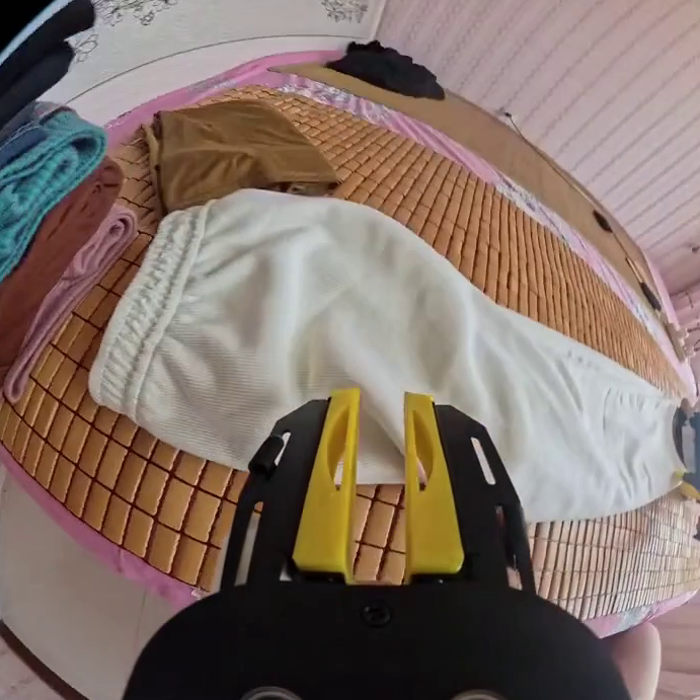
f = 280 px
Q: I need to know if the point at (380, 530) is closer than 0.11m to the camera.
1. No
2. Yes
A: 1
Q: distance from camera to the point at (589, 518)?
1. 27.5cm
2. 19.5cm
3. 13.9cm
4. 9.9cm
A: 1
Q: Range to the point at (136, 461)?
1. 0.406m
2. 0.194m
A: 2
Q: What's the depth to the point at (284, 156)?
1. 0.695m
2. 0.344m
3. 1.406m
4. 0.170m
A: 2
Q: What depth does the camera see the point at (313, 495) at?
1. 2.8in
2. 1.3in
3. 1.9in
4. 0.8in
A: 1
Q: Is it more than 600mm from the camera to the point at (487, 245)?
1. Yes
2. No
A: 2
